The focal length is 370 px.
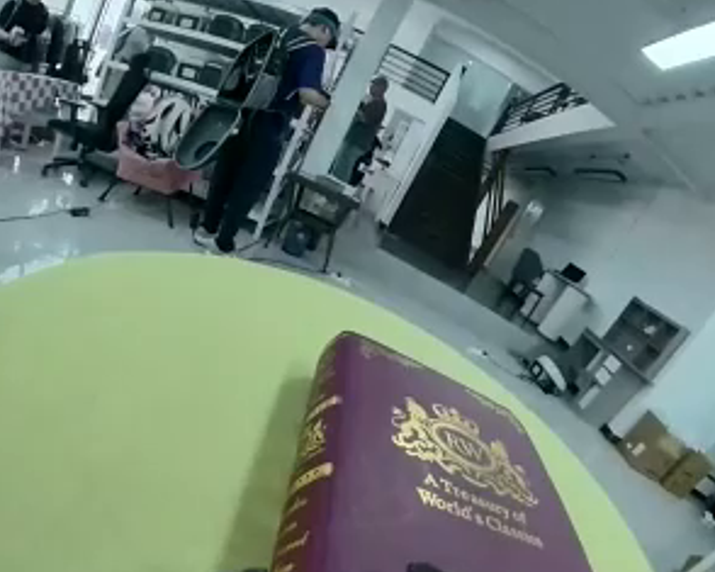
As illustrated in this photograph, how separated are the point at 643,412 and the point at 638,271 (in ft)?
5.525

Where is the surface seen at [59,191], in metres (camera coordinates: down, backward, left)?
(-0.805, -2.216, 2.074)

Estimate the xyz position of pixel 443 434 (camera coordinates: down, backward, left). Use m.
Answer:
(0.060, -0.141, -0.037)

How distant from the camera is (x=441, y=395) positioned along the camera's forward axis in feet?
0.543

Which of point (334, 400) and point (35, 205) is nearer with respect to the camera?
point (334, 400)

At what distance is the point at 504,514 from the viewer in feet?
0.385

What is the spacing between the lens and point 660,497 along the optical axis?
2406 mm

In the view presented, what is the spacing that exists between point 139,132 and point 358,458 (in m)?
2.887

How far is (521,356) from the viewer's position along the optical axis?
388.0 centimetres

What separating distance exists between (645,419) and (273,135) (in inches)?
148.64

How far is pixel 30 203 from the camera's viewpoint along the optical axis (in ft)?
6.151

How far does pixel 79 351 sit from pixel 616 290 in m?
4.863

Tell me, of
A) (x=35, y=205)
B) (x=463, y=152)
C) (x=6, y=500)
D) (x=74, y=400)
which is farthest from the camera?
(x=463, y=152)

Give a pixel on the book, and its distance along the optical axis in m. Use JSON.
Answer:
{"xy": [436, 500], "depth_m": 0.111}

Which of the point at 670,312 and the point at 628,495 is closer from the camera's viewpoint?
the point at 628,495

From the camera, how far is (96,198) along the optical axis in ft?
7.706

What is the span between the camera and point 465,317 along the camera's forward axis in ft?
12.585

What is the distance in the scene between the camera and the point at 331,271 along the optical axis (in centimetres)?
320.2
